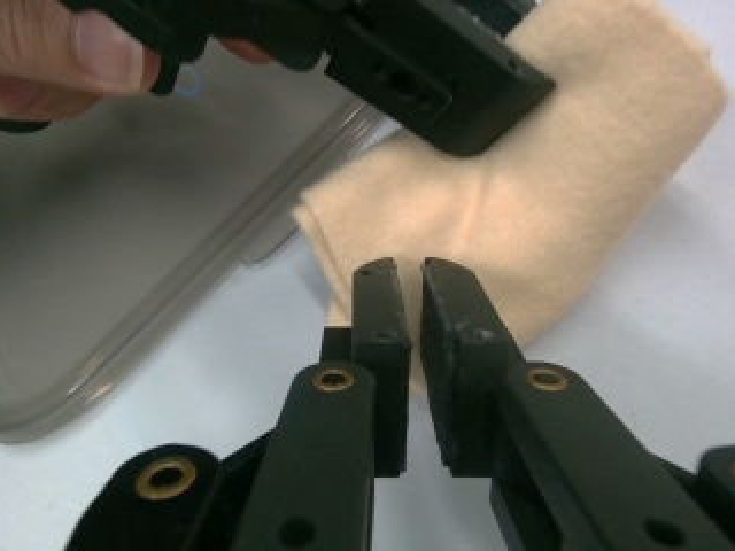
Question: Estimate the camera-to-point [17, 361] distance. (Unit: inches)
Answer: 6.3 inches

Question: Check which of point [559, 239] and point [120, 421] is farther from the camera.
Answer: point [120, 421]

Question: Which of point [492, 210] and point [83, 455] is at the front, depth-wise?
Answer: point [492, 210]

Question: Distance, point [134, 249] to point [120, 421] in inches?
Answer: 2.2 inches

